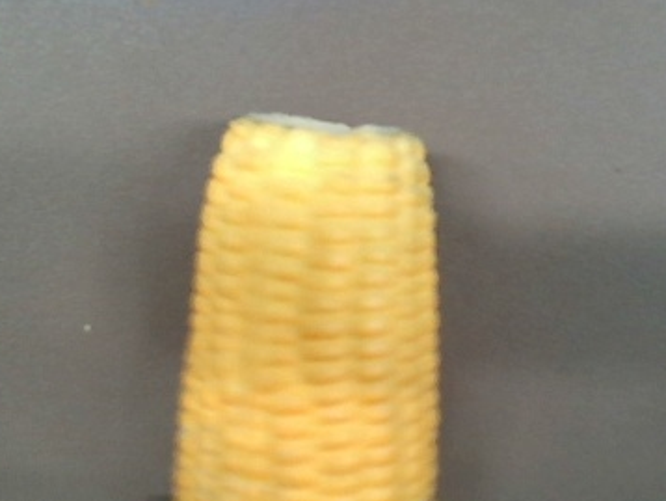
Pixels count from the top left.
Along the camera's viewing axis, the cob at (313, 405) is 12.2 centimetres out.
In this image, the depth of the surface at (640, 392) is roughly 15.8 centimetres.
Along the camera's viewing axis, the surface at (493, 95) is 14.7 centimetres out.
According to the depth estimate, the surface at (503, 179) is 15.0 centimetres from the camera.
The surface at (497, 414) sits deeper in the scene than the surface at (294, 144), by 3.5 centimetres.
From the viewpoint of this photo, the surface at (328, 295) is 11.9 centimetres away.
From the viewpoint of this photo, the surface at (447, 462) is 16.1 centimetres away.
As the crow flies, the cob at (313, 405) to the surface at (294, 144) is 4.4 centimetres.
